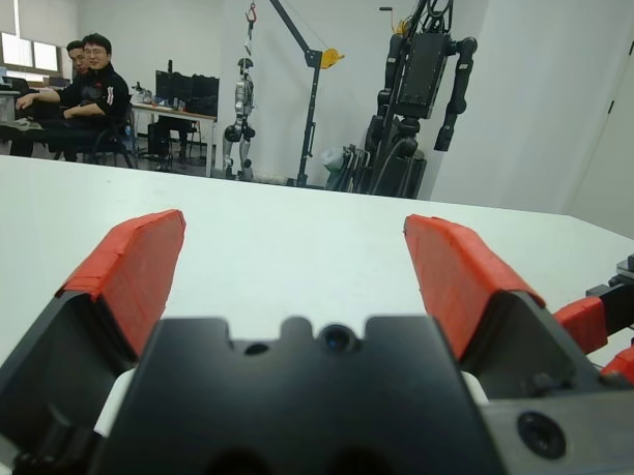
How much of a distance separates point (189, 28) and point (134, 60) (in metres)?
0.690

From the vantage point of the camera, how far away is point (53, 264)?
0.245m

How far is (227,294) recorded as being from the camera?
255mm

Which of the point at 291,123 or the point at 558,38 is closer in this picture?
the point at 558,38

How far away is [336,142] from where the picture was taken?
3034mm

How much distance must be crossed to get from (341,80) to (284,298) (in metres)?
2.994

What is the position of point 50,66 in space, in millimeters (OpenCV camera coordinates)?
(-3158, -2033, 3493)

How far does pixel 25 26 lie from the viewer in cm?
316.8

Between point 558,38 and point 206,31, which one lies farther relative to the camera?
point 206,31

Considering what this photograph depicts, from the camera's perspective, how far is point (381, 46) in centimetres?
278.7

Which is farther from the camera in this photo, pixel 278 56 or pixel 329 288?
pixel 278 56

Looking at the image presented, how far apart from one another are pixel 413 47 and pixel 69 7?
13.253 feet

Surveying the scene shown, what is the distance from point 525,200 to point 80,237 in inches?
95.60

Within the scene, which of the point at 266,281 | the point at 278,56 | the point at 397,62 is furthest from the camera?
the point at 278,56

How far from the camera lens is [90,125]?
80.17 inches

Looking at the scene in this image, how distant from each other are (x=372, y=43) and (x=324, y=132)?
820 mm

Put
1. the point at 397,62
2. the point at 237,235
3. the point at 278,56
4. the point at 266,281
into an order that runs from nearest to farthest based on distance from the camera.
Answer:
the point at 266,281, the point at 237,235, the point at 397,62, the point at 278,56

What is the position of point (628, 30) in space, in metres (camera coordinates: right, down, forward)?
(1.752, -1.166, 1.776)

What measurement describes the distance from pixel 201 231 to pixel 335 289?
0.613 ft

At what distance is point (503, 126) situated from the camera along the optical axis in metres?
2.017

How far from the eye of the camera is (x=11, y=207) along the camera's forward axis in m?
0.338

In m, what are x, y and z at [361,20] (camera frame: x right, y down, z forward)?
(0.369, -1.838, 2.723)

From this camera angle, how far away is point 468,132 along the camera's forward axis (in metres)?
2.055
